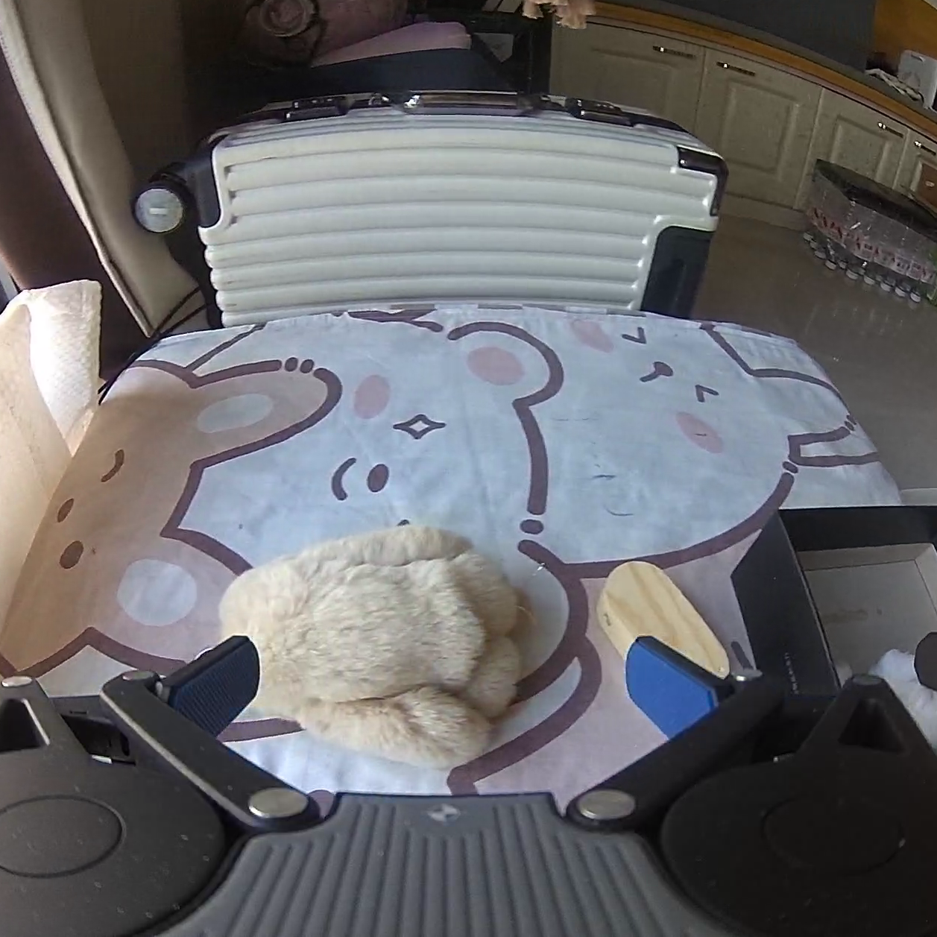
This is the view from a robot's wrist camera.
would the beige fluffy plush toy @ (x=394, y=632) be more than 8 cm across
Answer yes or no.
yes
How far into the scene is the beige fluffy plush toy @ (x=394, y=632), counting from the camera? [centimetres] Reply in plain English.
From where the picture was taken, the beige fluffy plush toy @ (x=394, y=632) is about 23.6 cm away.
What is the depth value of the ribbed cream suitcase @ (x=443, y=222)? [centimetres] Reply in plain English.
The depth of the ribbed cream suitcase @ (x=443, y=222) is 43.6 cm.
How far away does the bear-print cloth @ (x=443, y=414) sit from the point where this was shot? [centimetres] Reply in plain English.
The bear-print cloth @ (x=443, y=414) sits 41.7 cm from the camera.
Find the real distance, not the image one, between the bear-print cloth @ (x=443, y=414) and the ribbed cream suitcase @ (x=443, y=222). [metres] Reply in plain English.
The bear-print cloth @ (x=443, y=414) and the ribbed cream suitcase @ (x=443, y=222) sit about 0.178 m from each other.
